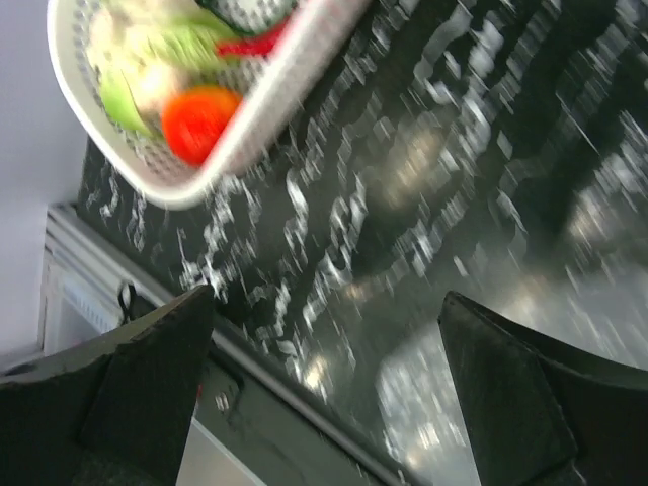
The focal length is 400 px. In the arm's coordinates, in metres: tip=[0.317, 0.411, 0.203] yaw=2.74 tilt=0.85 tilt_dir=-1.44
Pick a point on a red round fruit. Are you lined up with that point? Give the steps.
Red round fruit: at (199, 122)
Where the gripper would land if lowered vertically: (447, 235)
Error right in the image ~ -0.179 m
Error up in the image ~ 0.090 m
Image right, in the arm's axes = (cos(yaw), sin(yaw)) = (cos(2.74), sin(2.74)) = (-0.920, 0.391)
Image up, in the arm's axes = (-sin(yaw), cos(yaw)) = (-0.391, -0.920)
Move = error right * image right + error up * image up = -0.179 * (-0.920, 0.391) + 0.090 * (-0.391, -0.920) = (0.129, -0.153) m
Goal = tip + move = (0.317, 0.411) + (0.129, -0.153) = (0.446, 0.258) m
Length of the move = sqrt(0.129**2 + (-0.153)**2) = 0.200 m
Lined up (within 0.02 m)? 0.200 >= 0.02, so no
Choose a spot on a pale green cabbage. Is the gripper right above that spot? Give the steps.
Pale green cabbage: at (152, 56)
Where the gripper would land if lowered vertically: (447, 235)
Error right in the image ~ -0.220 m
Error up in the image ~ 0.145 m
Image right, in the arm's axes = (cos(yaw), sin(yaw)) = (cos(2.74), sin(2.74)) = (-0.920, 0.391)
Image up, in the arm's axes = (-sin(yaw), cos(yaw)) = (-0.391, -0.920)
Move = error right * image right + error up * image up = -0.220 * (-0.920, 0.391) + 0.145 * (-0.391, -0.920) = (0.146, -0.219) m
Goal = tip + move = (0.317, 0.411) + (0.146, -0.219) = (0.463, 0.192) m
Length of the move = sqrt(0.146**2 + (-0.219)**2) = 0.263 m
Lined up (within 0.02 m)? 0.263 >= 0.02, so no
